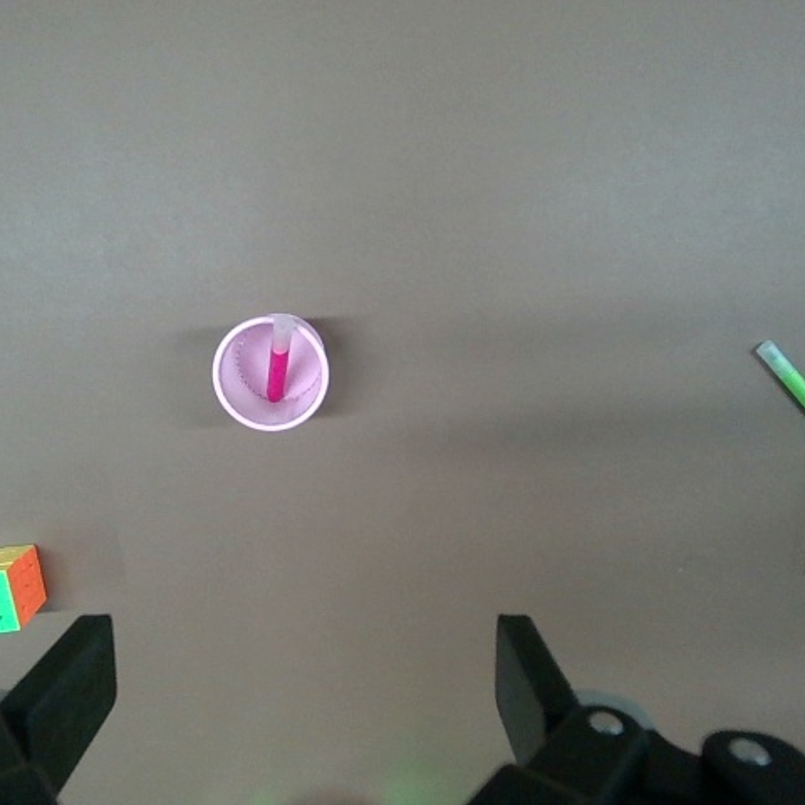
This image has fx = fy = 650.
The straight-line distance between the gripper tips and the marker at (279, 359) is 15.3 inches.
Getting the fingertips onto the cup at (228, 374) requires moving 3.6 inches left, 2.3 inches up and 15.6 inches forward.
